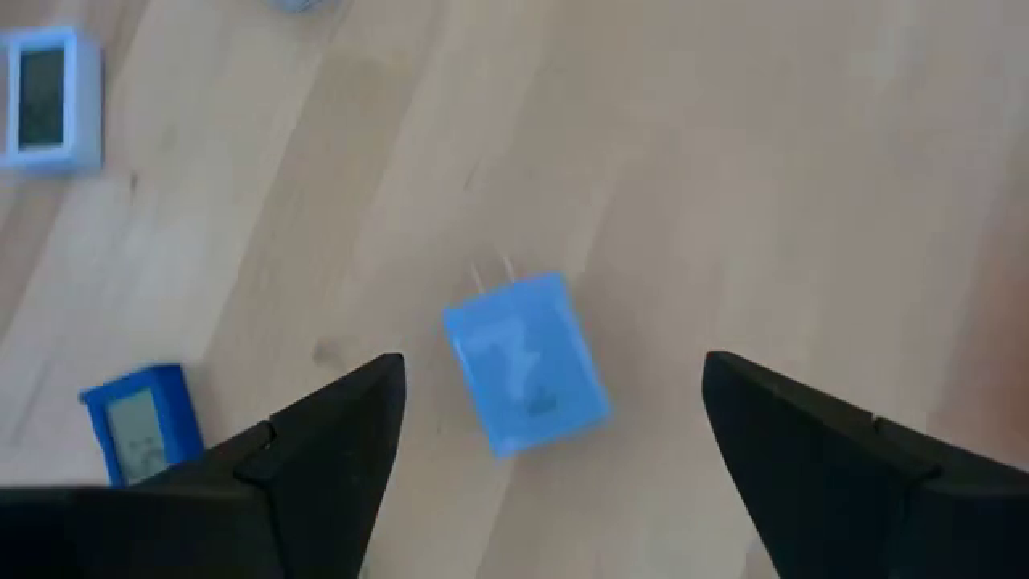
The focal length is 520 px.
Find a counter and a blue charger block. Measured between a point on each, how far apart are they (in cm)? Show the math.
Counter: at (772, 179), depth ≈ 20.8 cm
Blue charger block: at (526, 365), depth ≈ 18.6 cm
Offset across the image ≈ 12.2 cm
Depth offset = 20.8 - 18.6 = 2.2 cm
Distance = sqrt(offset across the image^2 + depth offset^2) = sqrt(12.2^2 + 2.2^2) = 12.4 cm
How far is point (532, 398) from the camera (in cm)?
18.4
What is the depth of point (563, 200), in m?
0.21
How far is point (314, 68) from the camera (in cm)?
23.2
